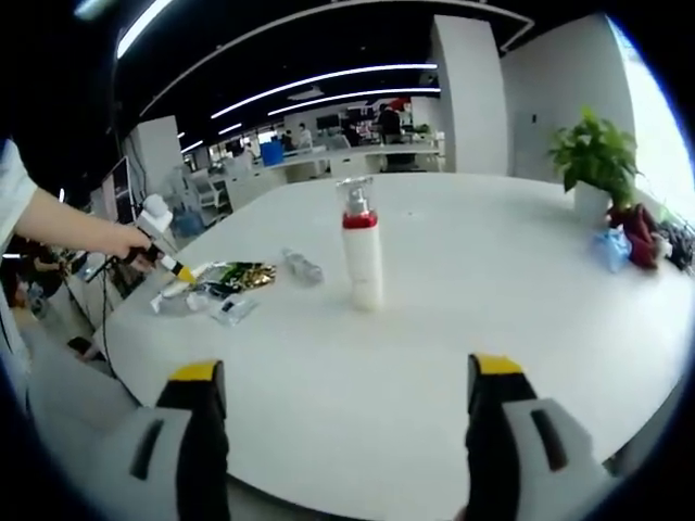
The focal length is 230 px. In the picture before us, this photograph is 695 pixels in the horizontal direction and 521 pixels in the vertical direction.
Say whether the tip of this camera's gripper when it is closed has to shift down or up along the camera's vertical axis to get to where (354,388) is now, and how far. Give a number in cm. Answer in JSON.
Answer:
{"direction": "down", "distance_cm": 7.3}

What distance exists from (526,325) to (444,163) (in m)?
2.976

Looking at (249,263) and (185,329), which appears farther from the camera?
(249,263)

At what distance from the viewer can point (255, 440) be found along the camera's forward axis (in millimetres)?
152

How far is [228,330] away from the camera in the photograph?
0.952 ft

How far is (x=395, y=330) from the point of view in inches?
10.16

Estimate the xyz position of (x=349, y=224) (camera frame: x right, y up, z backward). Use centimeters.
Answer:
(0.4, 3.7, -23.9)

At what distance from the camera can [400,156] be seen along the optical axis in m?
3.059

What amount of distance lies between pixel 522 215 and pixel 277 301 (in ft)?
2.111

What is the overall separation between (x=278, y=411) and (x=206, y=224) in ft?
12.411

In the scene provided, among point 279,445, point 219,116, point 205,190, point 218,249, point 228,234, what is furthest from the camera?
point 219,116

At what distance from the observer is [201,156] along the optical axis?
4.571m

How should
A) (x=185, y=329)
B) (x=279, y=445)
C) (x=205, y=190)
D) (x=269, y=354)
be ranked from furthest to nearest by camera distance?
(x=205, y=190), (x=185, y=329), (x=269, y=354), (x=279, y=445)

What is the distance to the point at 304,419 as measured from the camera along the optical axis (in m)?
0.174

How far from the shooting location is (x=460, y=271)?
1.092 ft

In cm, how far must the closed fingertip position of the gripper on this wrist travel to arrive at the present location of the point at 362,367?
11.1

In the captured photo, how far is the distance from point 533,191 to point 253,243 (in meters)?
1.046

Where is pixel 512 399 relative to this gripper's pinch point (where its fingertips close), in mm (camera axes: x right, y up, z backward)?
(50, 3, 73)

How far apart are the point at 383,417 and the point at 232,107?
6060 millimetres

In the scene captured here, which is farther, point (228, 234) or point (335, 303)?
point (228, 234)

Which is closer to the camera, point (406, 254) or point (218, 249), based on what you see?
point (406, 254)

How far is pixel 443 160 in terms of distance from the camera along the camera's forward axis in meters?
2.680

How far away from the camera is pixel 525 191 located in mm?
672

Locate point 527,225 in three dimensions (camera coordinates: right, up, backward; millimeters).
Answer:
(458, 85, -435)

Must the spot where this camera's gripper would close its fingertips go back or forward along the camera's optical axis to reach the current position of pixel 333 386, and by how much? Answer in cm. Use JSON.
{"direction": "forward", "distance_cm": 7.7}

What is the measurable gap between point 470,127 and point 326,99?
429.3 centimetres

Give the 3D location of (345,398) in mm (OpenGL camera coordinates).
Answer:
(0, -136, -191)
